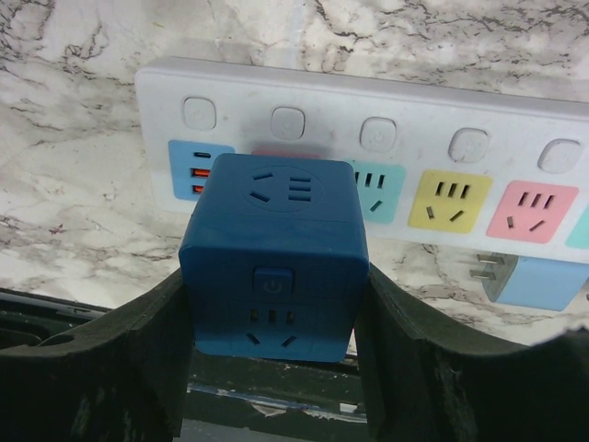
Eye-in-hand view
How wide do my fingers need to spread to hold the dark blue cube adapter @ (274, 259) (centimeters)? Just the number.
5.9

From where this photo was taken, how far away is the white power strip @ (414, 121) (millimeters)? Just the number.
161

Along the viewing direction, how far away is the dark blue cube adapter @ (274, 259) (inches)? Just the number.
4.5

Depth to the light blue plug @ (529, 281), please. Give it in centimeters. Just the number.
21.0

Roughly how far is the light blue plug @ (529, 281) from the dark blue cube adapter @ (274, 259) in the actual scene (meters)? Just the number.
0.175

